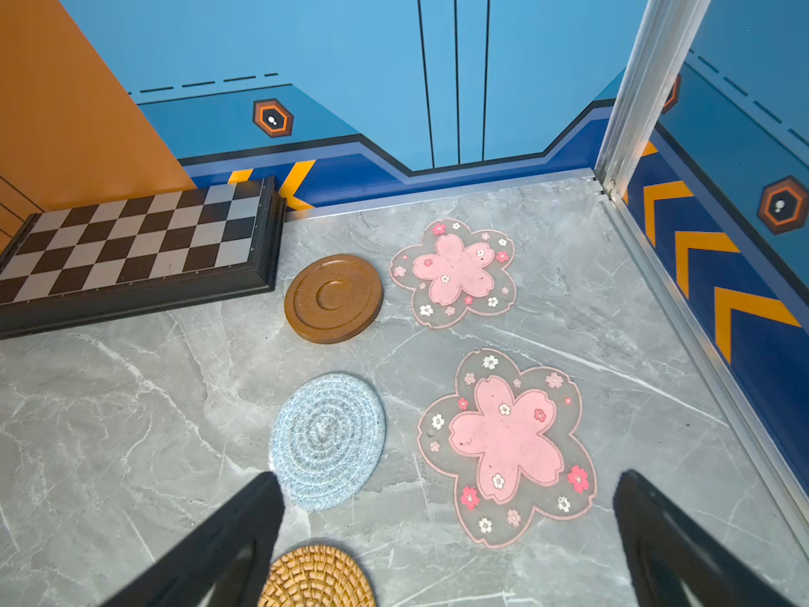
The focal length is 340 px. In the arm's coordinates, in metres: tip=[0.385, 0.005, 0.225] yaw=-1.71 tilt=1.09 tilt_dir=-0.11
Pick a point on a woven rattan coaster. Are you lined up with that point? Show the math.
Woven rattan coaster: pixel (315, 576)
Where the gripper would land if it went straight down: (460, 532)
Error right in the image ≈ -0.110 m
Error up in the image ≈ -0.024 m
Image right, in the arm's axes = (cos(yaw), sin(yaw)) = (cos(-1.71), sin(-1.71)) = (-0.139, -0.990)
Image up, in the arm's axes = (-sin(yaw), cos(yaw)) = (0.990, -0.139)
Move = error right × image right + error up × image up = -0.110 × (-0.139, -0.990) + (-0.024) × (0.990, -0.139) = (-0.008, 0.112) m
New position = tip + move = (0.385, 0.005) + (-0.008, 0.112) = (0.377, 0.117) m
Length of the move = √((-0.008)² + 0.112²) = 0.112 m
Lined up (within 0.02 m)? 0.112 ≥ 0.02, so no
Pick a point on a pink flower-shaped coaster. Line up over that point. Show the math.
Pink flower-shaped coaster: pixel (497, 439)
Where the gripper would land if it went straight down: (460, 532)
Error right in the image ≈ 0.034 m
Error up in the image ≈ 0.065 m
Image right, in the arm's axes = (cos(yaw), sin(yaw)) = (cos(-1.71), sin(-1.71)) = (-0.139, -0.990)
Image up, in the arm's axes = (-sin(yaw), cos(yaw)) = (0.990, -0.139)
Move = error right × image right + error up × image up = 0.034 × (-0.139, -0.990) + 0.065 × (0.990, -0.139) = (0.060, -0.043) m
New position = tip + move = (0.385, 0.005) + (0.060, -0.043) = (0.445, -0.038) m
Length of the move = √(0.060² + (-0.043)²) = 0.074 m
Lined up before moving (within 0.02 m)? 0.074 ≥ 0.02, so no
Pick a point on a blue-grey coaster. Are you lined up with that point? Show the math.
Blue-grey coaster: pixel (328, 426)
Where the gripper would land if it went straight down: (460, 532)
Error right in the image ≈ -0.119 m
Error up in the image ≈ 0.078 m
Image right, in the arm's axes = (cos(yaw), sin(yaw)) = (cos(-1.71), sin(-1.71)) = (-0.139, -0.990)
Image up, in the arm's axes = (-sin(yaw), cos(yaw)) = (0.990, -0.139)
Move = error right × image right + error up × image up = -0.119 × (-0.139, -0.990) + 0.078 × (0.990, -0.139) = (0.094, 0.107) m
New position = tip + move = (0.385, 0.005) + (0.094, 0.107) = (0.479, 0.112) m
Length of the move = √(0.094² + 0.107²) = 0.142 m
Lined up (within 0.02 m)? 0.142 ≥ 0.02, so no
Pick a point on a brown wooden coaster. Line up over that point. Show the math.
Brown wooden coaster: pixel (335, 294)
Where the gripper would land if it went straight down: (460, 532)
Error right in the image ≈ -0.136 m
Error up in the image ≈ 0.216 m
Image right, in the arm's axes = (cos(yaw), sin(yaw)) = (cos(-1.71), sin(-1.71)) = (-0.139, -0.990)
Image up, in the arm's axes = (-sin(yaw), cos(yaw)) = (0.990, -0.139)
Move = error right × image right + error up × image up = -0.136 × (-0.139, -0.990) + 0.216 × (0.990, -0.139) = (0.233, 0.105) m
New position = tip + move = (0.385, 0.005) + (0.233, 0.105) = (0.618, 0.110) m
Length of the move = √(0.233² + 0.105²) = 0.256 m
Lined up before moving (within 0.02 m)? 0.256 ≥ 0.02, so no
